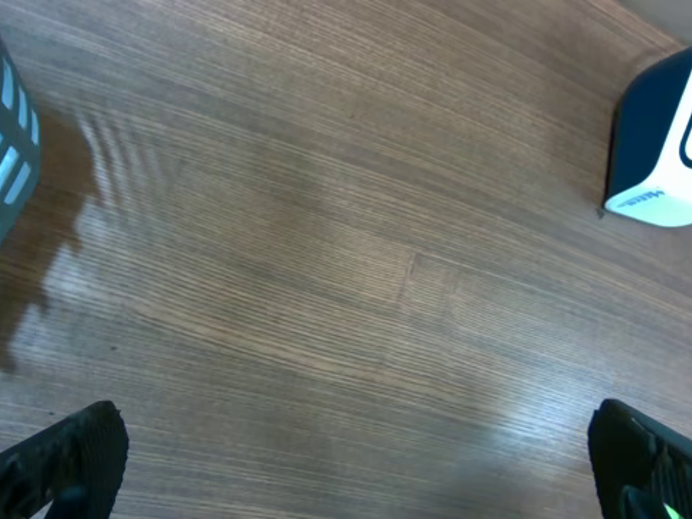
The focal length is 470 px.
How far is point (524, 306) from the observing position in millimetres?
352

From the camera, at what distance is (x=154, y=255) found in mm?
286

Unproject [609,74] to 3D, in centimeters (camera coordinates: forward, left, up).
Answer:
(39.8, -22.9, 16.1)

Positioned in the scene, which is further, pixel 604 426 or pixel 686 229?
pixel 686 229

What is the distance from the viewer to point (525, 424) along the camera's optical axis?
34.2 cm

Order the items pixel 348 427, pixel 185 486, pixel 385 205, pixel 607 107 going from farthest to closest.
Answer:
1. pixel 607 107
2. pixel 385 205
3. pixel 348 427
4. pixel 185 486

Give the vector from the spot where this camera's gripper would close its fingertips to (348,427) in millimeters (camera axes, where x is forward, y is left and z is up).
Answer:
(212, 1, -76)

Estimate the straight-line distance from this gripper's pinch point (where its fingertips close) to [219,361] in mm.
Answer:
212

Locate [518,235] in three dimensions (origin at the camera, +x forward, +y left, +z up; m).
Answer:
(0.357, -0.133, 0.018)

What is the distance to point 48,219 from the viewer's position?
0.27 m

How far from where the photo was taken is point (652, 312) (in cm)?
38.5

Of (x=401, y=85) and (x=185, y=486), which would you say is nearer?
(x=185, y=486)

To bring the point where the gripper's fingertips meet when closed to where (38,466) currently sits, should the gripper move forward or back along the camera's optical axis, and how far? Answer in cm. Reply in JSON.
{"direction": "back", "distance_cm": 2.3}

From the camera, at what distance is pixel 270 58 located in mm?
318

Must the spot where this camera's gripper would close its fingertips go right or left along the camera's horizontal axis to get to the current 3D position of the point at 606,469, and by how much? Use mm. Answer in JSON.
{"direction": "right", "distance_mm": 48}

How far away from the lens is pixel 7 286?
0.26m

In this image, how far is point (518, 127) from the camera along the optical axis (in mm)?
367

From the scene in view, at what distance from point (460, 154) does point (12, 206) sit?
288mm

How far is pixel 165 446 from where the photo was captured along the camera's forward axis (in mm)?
277

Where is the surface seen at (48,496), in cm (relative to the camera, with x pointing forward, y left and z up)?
(7.4, 4.7, -3.7)

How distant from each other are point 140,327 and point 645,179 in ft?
1.18

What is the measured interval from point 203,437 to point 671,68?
16.35 inches

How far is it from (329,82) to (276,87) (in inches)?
1.49

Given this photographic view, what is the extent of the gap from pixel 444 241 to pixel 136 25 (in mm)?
248

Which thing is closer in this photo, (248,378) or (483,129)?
(248,378)

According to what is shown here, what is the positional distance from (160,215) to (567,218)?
0.30 metres

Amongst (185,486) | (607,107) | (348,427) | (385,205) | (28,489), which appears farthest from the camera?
(607,107)
